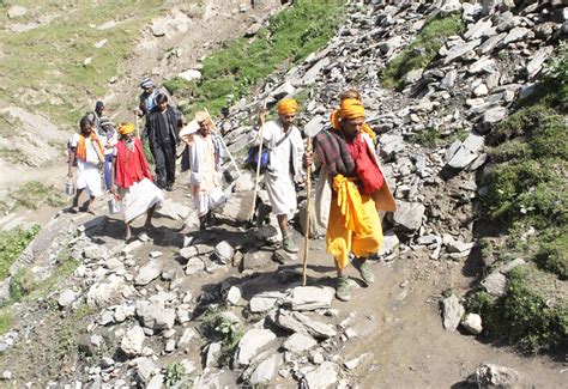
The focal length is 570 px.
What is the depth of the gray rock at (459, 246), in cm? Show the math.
Edge pixels: (445, 246), (473, 246)
Actual span: about 33.3 cm
Span in the image = 473 - 445 = 28 px
Distance from the camera = focal length * actual span / span in the image = 570 * 33.3 / 28 = 677.9 cm
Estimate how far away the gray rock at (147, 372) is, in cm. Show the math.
Edge pixels: (153, 360), (137, 377)
Actual span: about 27.8 cm
Span in the image = sqrt((153 - 137)^2 + (377 - 360)^2) = 23 px
Distance from the camera = focal length * actual span / span in the image = 570 * 27.8 / 23 = 689.0 cm
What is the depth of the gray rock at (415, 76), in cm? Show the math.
Edge pixels: (404, 80), (423, 70)
Actual span: about 40.9 cm
Span in the image = sqrt((423 - 404)^2 + (80 - 70)^2) = 21 px
Distance from the camera = focal length * actual span / span in the image = 570 * 40.9 / 21 = 1110.1 cm
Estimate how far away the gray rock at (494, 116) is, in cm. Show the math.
Edge pixels: (482, 119), (507, 110)
Actual span: about 37.8 cm
Span in the image = sqrt((507 - 482)^2 + (119 - 110)^2) = 27 px
Distance from the camera = focal length * actual span / span in the image = 570 * 37.8 / 27 = 798.0 cm
